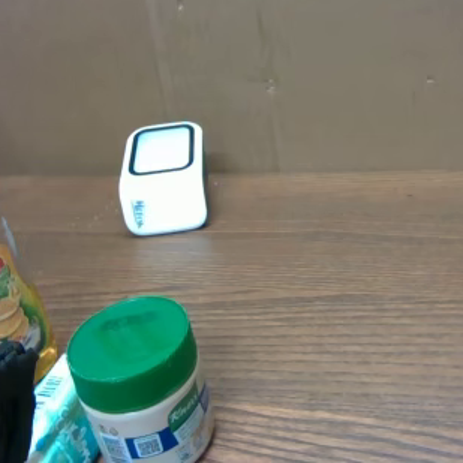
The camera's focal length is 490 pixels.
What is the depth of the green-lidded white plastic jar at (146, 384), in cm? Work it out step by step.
True size ≈ 6.1 cm
Edges: (82, 402), (200, 369)
Apparent size = √((200 - 82)² + (402 - 369)²) = 123 px
Distance from the camera = focal length · true size / apparent size = 490 · 6.1 / 123 = 24.3 cm
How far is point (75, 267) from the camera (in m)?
0.49
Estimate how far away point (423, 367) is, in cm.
32.9
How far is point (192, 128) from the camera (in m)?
0.58
